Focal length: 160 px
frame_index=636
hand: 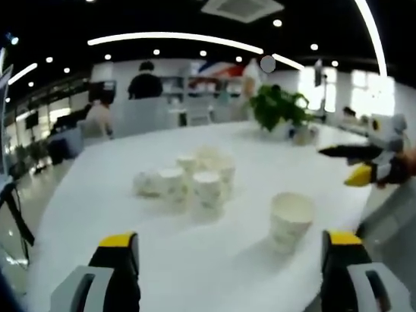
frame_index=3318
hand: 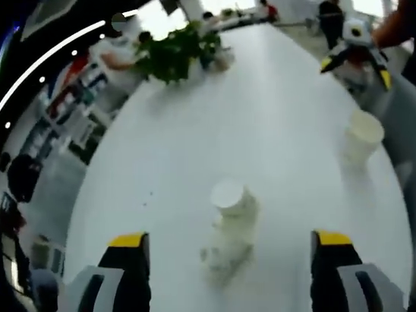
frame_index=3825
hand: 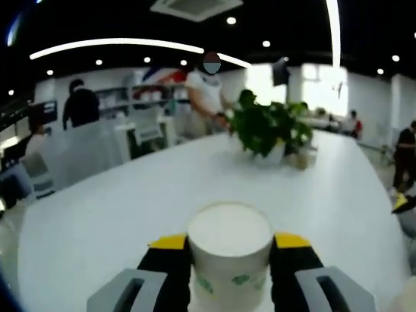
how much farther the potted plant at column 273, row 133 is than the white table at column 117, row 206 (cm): 13.8
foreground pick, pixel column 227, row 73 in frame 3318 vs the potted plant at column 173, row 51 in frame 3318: potted plant at column 173, row 51 in frame 3318
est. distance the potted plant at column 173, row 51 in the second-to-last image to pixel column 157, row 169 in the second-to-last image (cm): 43.1
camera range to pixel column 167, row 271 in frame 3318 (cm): 26.5
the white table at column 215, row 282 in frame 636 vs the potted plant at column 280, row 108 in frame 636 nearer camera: white table
